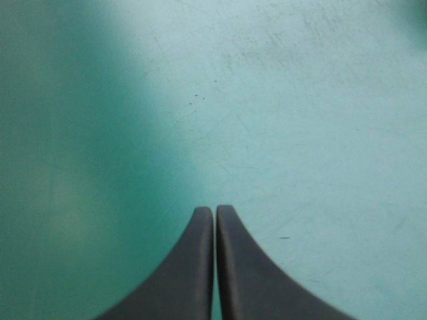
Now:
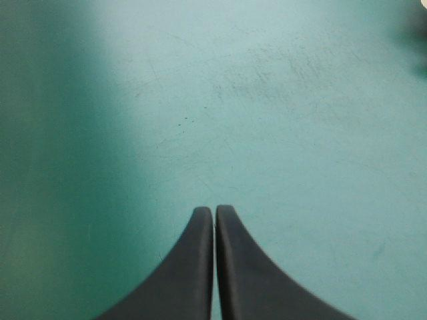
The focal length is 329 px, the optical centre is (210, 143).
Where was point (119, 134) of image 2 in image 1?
[132, 119]
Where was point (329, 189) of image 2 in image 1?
[348, 161]
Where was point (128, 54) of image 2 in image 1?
[130, 27]
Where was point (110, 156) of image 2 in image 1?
[125, 143]
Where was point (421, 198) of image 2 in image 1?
out of view
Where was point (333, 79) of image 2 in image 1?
[351, 33]
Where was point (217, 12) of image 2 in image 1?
out of view
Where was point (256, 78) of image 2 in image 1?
[267, 40]
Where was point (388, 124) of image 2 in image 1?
[413, 80]
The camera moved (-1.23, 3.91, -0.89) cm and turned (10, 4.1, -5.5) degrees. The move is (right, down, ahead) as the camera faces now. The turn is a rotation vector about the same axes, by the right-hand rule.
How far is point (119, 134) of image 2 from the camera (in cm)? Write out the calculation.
Match in image 1: (132, 119)
Lens distortion: small
With the camera's turn undone = (132, 119) rotated by (-10, -4.1, 5.5) degrees = (107, 168)
Shift in y = 168 - 134 = 34 px
Pixels from centre = 168 - 143 = 25 px
Depth = (focal length * move down - pixels from centre * move ahead) / shift = (329 * 3.91 - 25 * (-0.89)) / 34 = (1286.39 - (-22.25)) / 34 = 1308.64 / 34 = 38.5 cm
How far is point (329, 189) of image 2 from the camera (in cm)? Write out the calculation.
Match in image 1: (348, 161)
Lens distortion: small
With the camera's turn undone = (348, 161) rotated by (-10, -4.1, 5.5) degrees = (319, 231)
Shift in y = 231 - 189 = 42 px
Pixels from centre = 231 - 143 = 88 px
Depth = (focal length * move down - pixels from centre * move ahead) / shift = (329 * 3.91 - 88 * (-0.89)) / 42 = (1286.39 - (-78.32)) / 42 = 1364.71 / 42 = 32.5 cm
